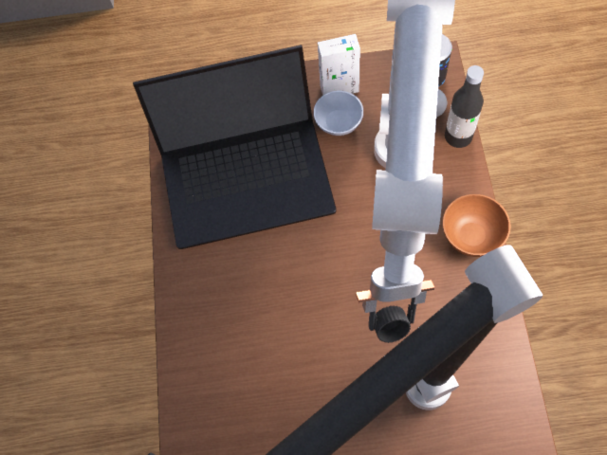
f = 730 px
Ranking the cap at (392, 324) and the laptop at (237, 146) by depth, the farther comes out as the laptop.
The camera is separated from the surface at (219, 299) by 1.5 m.
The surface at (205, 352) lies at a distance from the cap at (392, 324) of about 0.4 m.
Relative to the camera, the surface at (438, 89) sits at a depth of 1.6 m.
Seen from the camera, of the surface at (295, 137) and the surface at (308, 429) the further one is the surface at (295, 137).
